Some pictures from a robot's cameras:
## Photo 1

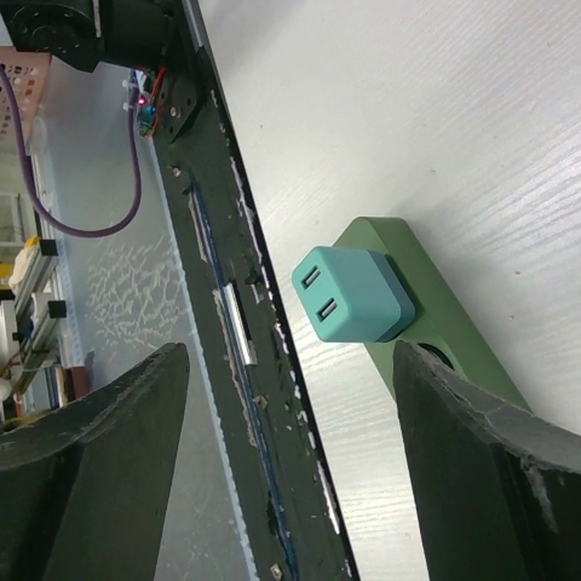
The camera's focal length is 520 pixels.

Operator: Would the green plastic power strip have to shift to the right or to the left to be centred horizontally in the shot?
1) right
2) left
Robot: 2
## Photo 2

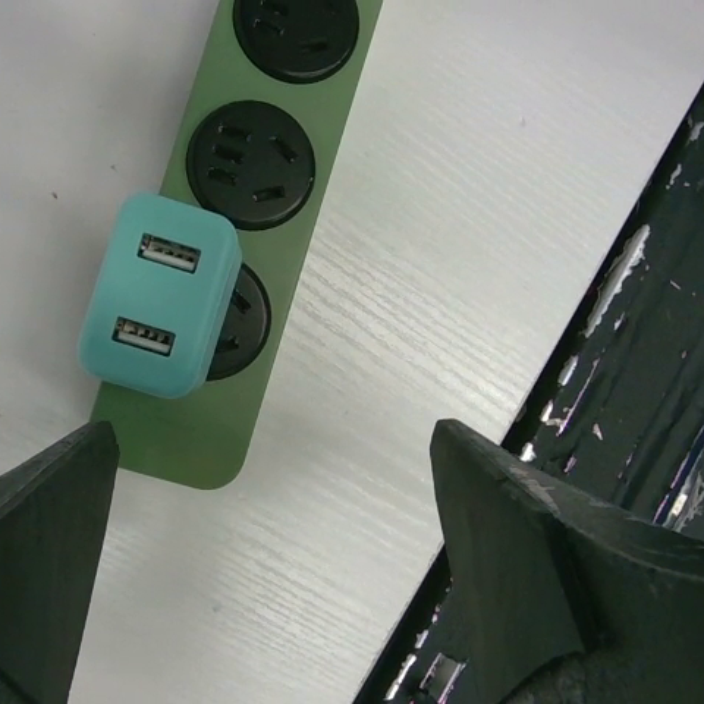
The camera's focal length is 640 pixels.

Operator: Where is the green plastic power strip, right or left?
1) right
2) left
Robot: 2
